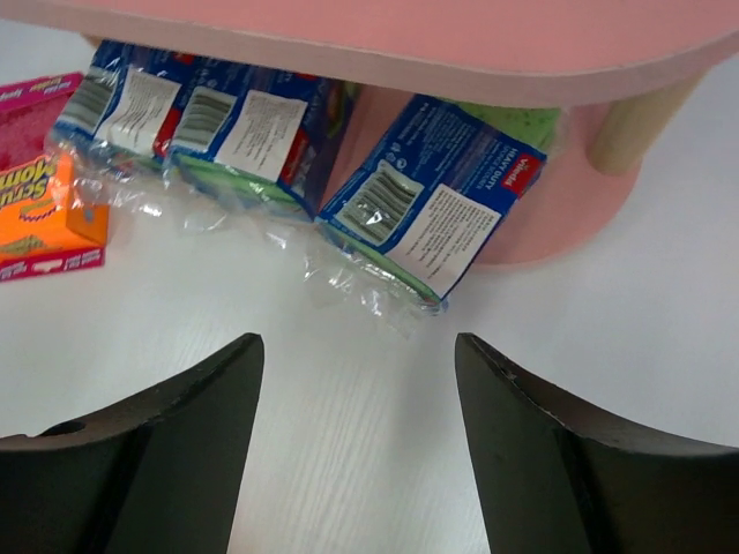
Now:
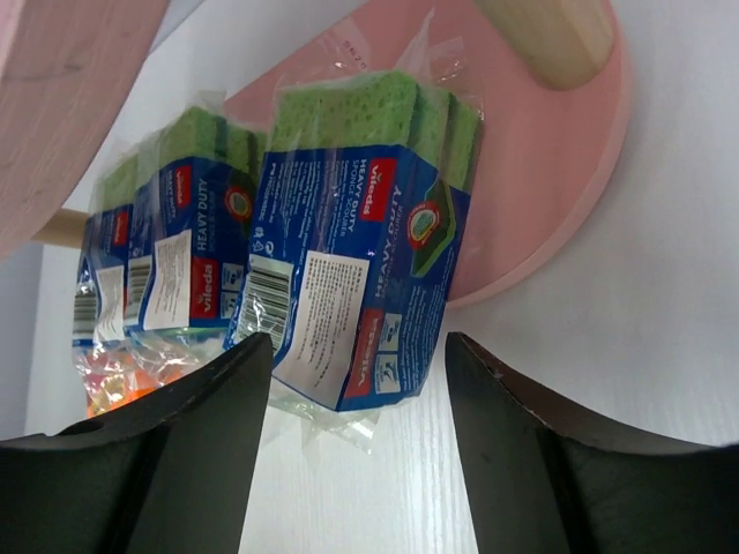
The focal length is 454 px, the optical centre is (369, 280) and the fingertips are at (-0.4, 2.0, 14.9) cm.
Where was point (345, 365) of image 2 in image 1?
[456, 274]
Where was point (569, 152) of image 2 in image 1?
[589, 210]
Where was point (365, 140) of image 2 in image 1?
[519, 136]
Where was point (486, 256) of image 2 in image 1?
[510, 244]
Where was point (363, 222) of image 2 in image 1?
[502, 188]
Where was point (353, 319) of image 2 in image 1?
[474, 247]
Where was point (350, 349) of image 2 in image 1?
[464, 265]
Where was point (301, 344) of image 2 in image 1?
[412, 245]
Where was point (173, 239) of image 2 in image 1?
[278, 99]
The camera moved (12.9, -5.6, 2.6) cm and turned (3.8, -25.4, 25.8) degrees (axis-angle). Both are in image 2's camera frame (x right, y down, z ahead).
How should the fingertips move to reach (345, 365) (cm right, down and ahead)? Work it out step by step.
Match in image 1: (456, 274)
Lens distortion: small
With the camera's turn undone = (456, 274) rotated by (-3.8, 25.4, -25.8) degrees = (686, 209)
Parallax in x = 686 - 345 = 341 px
Pixels from centre = 686 - 369 = 317 px
Depth = (focal length · move right - pixels from centre · move ahead) / parallax = (454 · 12.9 - 317 · 2.6) / 341 = (5856.6 - 824.2) / 341 = 5032.4 / 341 = 14.8 cm
Right of the camera = (x - centre x) · depth / focal length = (345 - 369) · 14.8 / 454 = -0.8 cm
Down from the camera = (y - centre y) · depth / focal length = (365 - 280) · 14.8 / 454 = 2.8 cm
From the fingertips = (right, down, depth) - fingertips = (-0.8, 2.8, 14.8) - (-0.4, 2.0, 14.9) = (-0.4, 0.8, -0.1) cm
Between the fingers? yes
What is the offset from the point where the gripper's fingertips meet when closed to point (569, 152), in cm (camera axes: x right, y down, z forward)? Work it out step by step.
Match in image 1: (589, 210)
Lens distortion: small
With the camera's turn undone = (589, 210) rotated by (-3.8, 25.4, -25.8) degrees = (837, 42)
Parallax in x = 837 - 569 = 268 px
Pixels from centre = 837 - 369 = 468 px
Depth = (focal length · move right - pixels from centre · move ahead) / parallax = (454 · 12.9 - 468 · 2.6) / 268 = (5856.6 - 1216.8) / 268 = 4639.8 / 268 = 17.3 cm
Right of the camera = (x - centre x) · depth / focal length = (569 - 369) · 17.3 / 454 = 7.6 cm
Down from the camera = (y - centre y) · depth / focal length = (152 - 280) · 17.3 / 454 = -4.9 cm
From the fingertips = (right, down, depth) - fingertips = (7.6, -4.9, 17.3) - (-0.4, 2.0, 14.9) = (8.0, -6.9, 2.4) cm
Between the fingers? no
